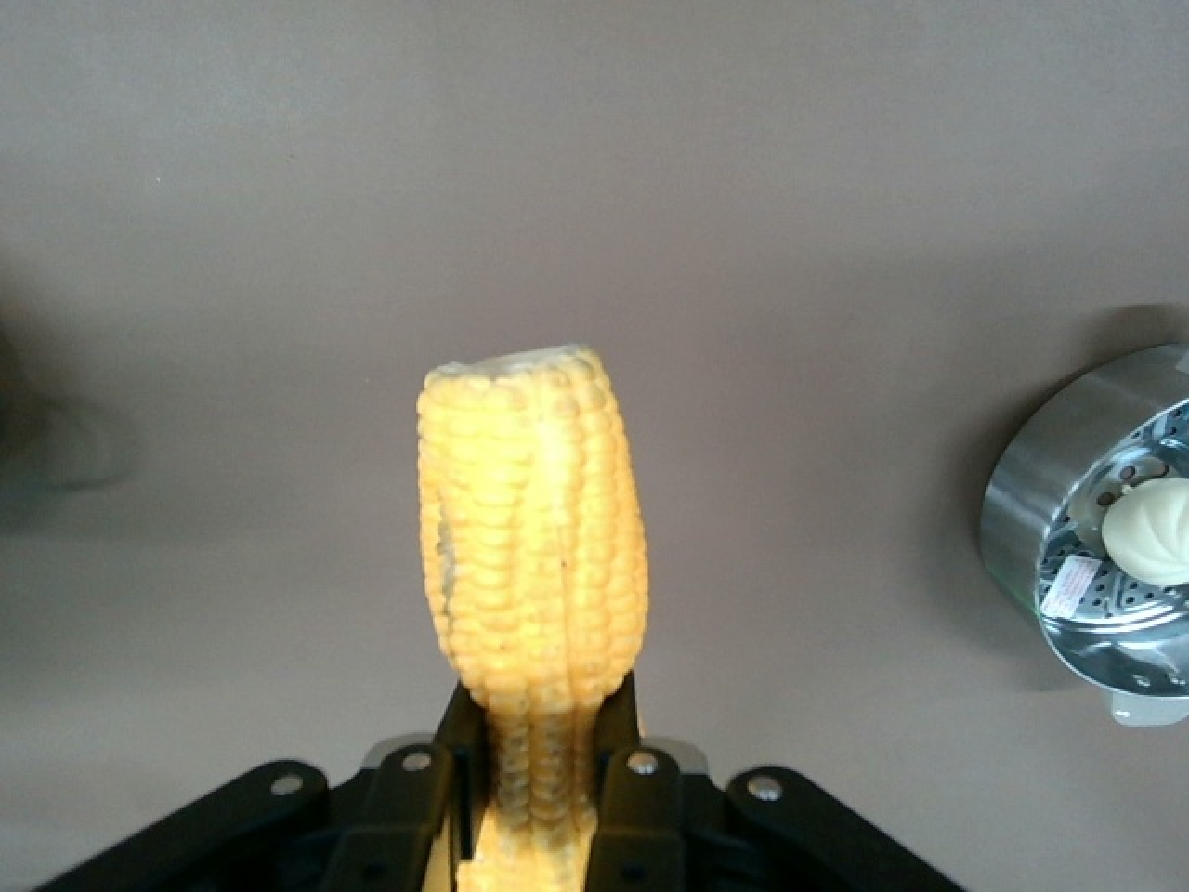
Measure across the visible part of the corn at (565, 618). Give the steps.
Real size: about 4.1 cm
Opposite edges: (437, 632), (644, 610)
Size in pixels = sqrt((644 - 437)^2 + (632 - 610)^2) = 208 px
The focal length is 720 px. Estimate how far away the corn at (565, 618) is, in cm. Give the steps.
Distance from the camera = focal length * real size / size in pixels = 720 * 4.1 / 208 = 14.2 cm
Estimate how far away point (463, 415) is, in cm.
12.8
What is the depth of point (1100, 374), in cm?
47.2
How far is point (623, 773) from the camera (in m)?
0.12
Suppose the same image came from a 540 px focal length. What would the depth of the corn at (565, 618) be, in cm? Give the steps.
Distance from the camera = focal length * real size / size in pixels = 540 * 4.1 / 208 = 10.6 cm
